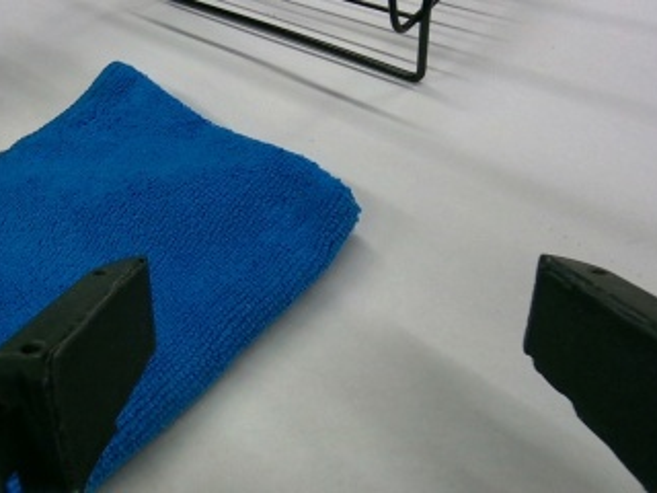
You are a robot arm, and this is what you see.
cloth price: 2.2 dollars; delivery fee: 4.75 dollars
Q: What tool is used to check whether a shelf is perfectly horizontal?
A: A spirit level
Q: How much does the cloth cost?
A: 2.2 dollars
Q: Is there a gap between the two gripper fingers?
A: Yes, the fingers are apart.
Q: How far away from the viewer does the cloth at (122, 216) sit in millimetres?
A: 172
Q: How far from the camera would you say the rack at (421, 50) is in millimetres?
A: 203
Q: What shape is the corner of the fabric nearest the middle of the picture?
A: Rounded
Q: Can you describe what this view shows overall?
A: A blue textured cloth lies on a white surface, with part of a black wire object visible at the top. Two dark gripper fingers reach in from the left and right edges.
